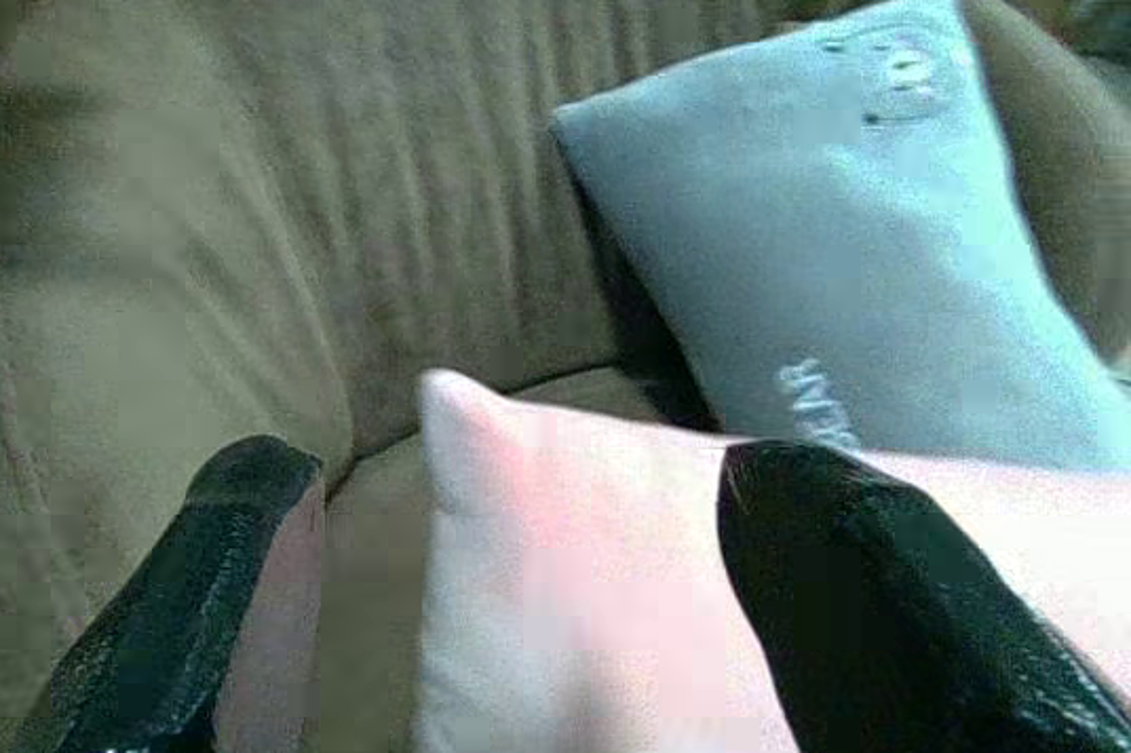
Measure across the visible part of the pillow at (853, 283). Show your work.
Actual span ≈ 21.3 cm
Edges: (685, 354), (1020, 213)
Span in the image = √((1020 - 685)² + (354 - 213)²) = 363 px
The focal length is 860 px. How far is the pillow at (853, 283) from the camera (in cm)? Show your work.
Distance from the camera = focal length × actual span / span in the image = 860 × 21.3 / 363 = 50.5 cm
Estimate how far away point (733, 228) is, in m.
0.522
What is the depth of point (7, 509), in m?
0.306
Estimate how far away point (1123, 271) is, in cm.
59.2
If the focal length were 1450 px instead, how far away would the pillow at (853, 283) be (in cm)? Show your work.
Distance from the camera = focal length × actual span / span in the image = 1450 × 21.3 / 363 = 85.1 cm
